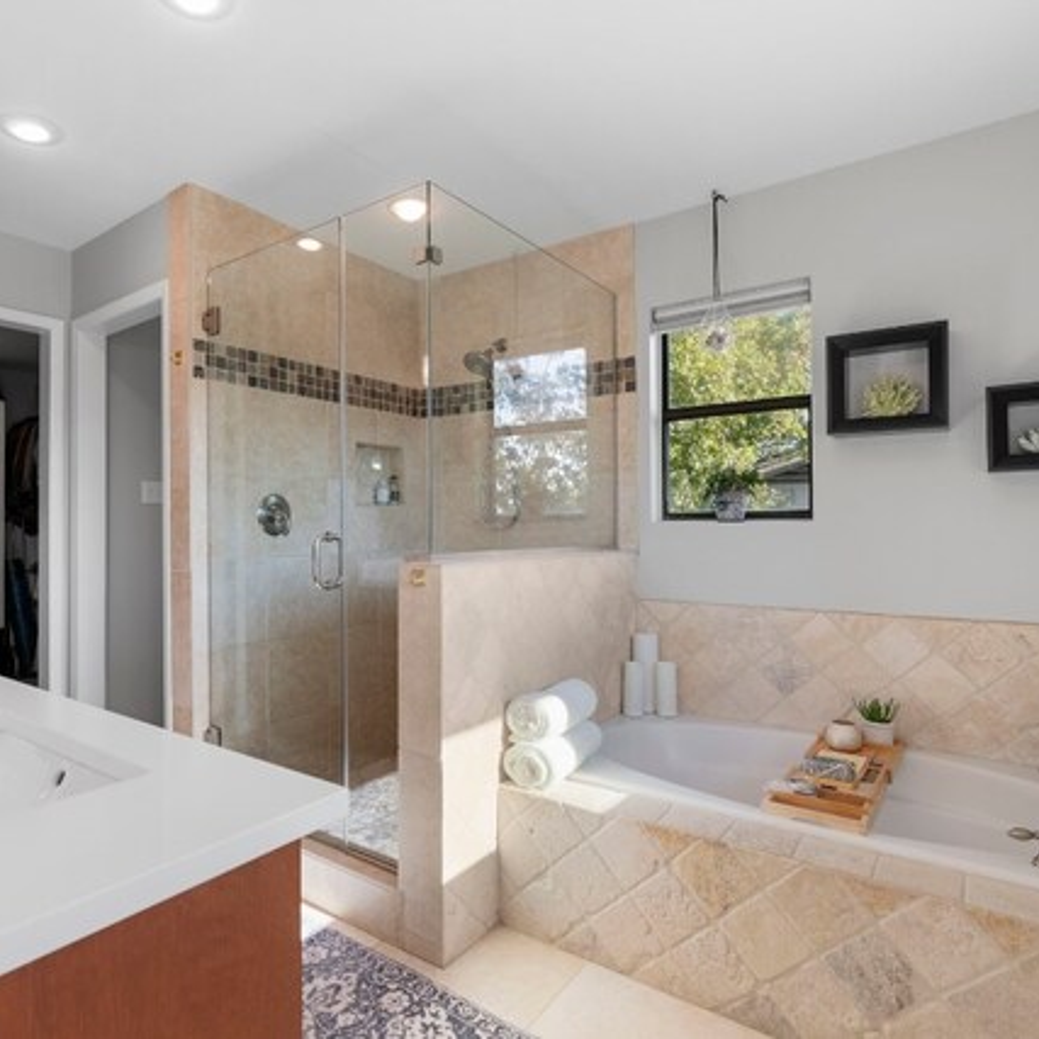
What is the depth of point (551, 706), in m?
2.219
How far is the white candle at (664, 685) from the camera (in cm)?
282.2
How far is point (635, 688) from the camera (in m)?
2.844
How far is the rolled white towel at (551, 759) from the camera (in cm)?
218.4
